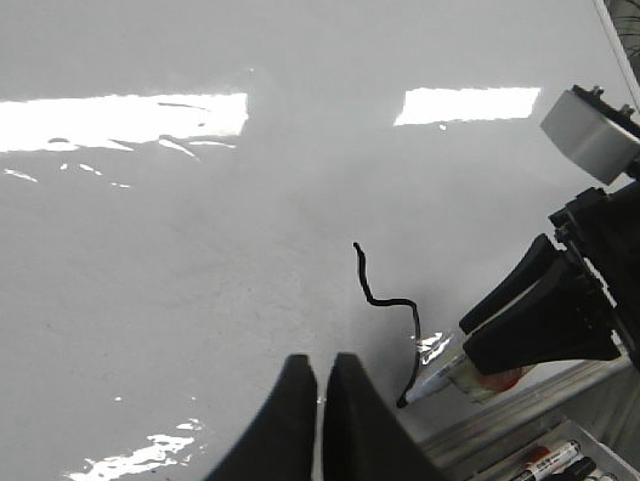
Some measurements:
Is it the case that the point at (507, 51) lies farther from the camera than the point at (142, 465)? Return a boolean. true
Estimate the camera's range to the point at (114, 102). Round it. 30 cm
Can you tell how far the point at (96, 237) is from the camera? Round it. 28 cm
